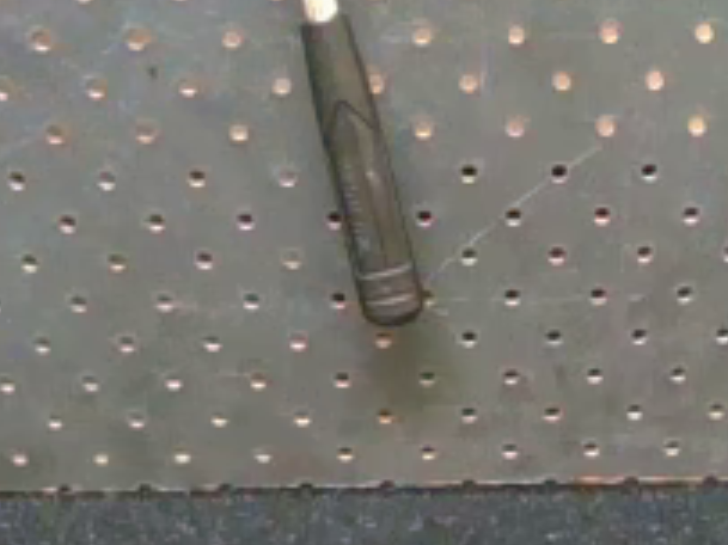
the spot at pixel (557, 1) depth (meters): 0.31
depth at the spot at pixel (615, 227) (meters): 0.34
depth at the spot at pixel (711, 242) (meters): 0.34
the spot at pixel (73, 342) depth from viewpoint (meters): 0.36
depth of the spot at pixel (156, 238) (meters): 0.35
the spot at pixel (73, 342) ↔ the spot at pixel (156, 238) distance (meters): 0.04
